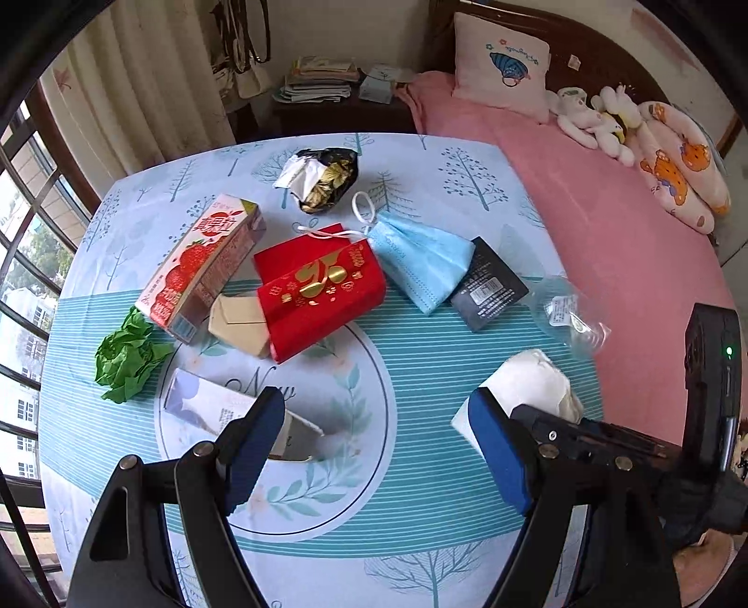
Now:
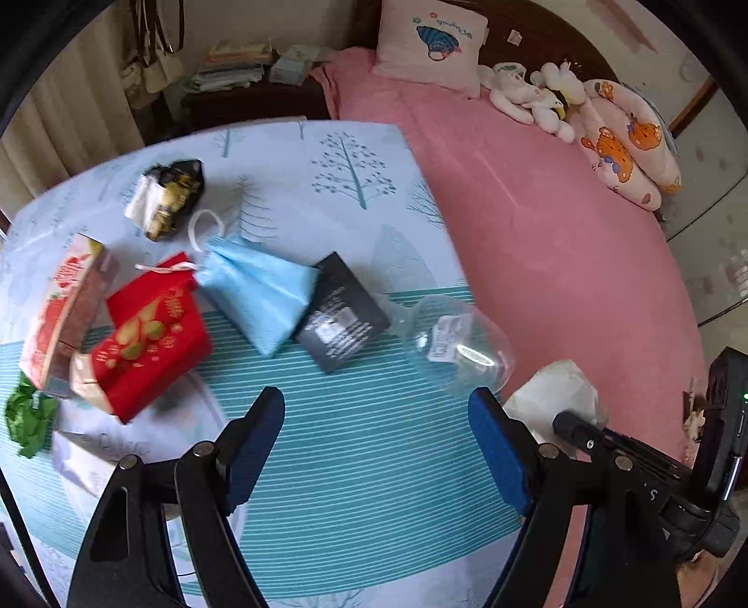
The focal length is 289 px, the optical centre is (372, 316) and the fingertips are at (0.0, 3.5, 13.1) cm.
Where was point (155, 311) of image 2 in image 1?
[336, 259]
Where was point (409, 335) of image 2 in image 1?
[538, 304]
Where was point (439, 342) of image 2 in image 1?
[557, 312]
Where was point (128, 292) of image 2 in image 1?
[282, 250]
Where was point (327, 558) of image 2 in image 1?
[457, 505]
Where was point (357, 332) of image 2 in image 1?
[504, 296]
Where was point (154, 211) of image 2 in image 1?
[314, 185]
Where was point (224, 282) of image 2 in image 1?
[389, 249]
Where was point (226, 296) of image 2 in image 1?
[391, 261]
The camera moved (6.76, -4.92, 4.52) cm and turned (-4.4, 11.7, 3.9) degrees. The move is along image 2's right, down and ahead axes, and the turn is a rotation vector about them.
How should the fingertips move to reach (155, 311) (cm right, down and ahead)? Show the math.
Same point in image 1: (336, 259)
Lens distortion: too large to triangulate
Estimated depth ≈ 14.1 cm
Right of the camera ≈ -13.4 cm
Down from the camera ≈ -0.3 cm
From the fingertips = (right, down, depth) - fingertips = (-13.4, -0.3, 14.1) - (0.0, 3.5, 13.1) = (-13.4, -3.8, 1.0) cm
Between the fingers? no
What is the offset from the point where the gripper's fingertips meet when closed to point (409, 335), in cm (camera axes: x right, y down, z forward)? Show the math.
Same point in image 1: (538, 304)
Lens distortion: large, but it has little effect on this depth
With the camera's turn undone = (538, 304) rotated by (4.4, -11.7, -3.9) degrees = (466, 275)
Parallax in y = 275 - 335 = -60 px
Pixels from centre = 275 - 316 = -41 px
Depth = (focal length × move down - pixels from centre × move ahead) / parallax = (289 × (-4.92) - (-41) × 4.52) / (-60) = (-1421.88 - (-185.32)) / (-60) = -1236.56 / (-60) = 20.6 cm
Right of the camera = (x - centre x) × depth / focal length = (409 - 372) × 20.6 / 289 = 2.6 cm
Down from the camera = (y - centre y) × depth / focal length = (335 - 316) × 20.6 / 289 = 1.4 cm
From the fingertips = (right, down, depth) - fingertips = (2.6, 1.4, 20.6) - (0.0, 3.5, 13.1) = (2.6, -2.1, 7.5) cm
Between the fingers? no
